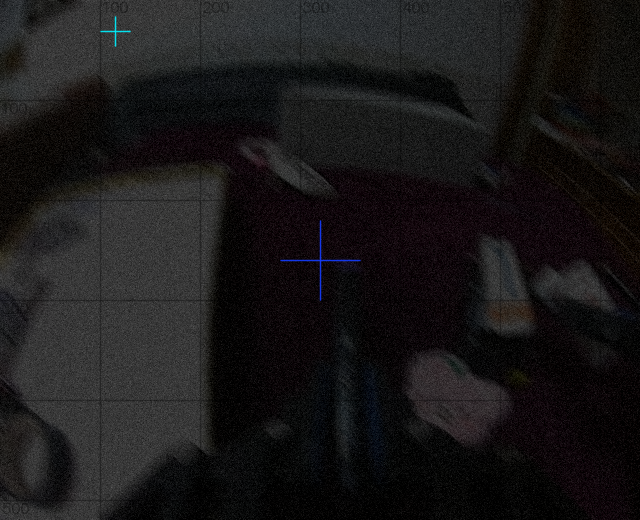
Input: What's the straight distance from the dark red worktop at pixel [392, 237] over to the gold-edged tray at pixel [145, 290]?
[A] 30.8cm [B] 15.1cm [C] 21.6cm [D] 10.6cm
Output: [C] 21.6cm
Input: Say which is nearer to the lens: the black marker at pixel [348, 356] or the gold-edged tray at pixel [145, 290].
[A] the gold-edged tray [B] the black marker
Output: [B] the black marker
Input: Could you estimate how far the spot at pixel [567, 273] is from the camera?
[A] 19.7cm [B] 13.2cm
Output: [B] 13.2cm
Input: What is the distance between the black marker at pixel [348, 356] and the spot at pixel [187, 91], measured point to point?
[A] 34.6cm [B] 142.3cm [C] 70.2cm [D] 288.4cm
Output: [B] 142.3cm
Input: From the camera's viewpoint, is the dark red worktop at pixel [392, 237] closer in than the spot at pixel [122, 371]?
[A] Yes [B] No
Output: [B] No
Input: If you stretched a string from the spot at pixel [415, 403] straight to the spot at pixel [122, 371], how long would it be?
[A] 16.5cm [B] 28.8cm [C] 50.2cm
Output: [A] 16.5cm
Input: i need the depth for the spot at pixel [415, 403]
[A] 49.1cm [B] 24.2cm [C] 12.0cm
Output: [C] 12.0cm
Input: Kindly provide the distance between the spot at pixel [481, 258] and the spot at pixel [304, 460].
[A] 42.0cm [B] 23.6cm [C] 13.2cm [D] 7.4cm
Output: [B] 23.6cm
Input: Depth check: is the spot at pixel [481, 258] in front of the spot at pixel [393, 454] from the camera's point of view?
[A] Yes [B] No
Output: [B] No
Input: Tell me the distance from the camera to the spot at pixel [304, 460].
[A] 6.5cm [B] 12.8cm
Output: [A] 6.5cm
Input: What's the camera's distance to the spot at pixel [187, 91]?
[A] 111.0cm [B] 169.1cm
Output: [A] 111.0cm
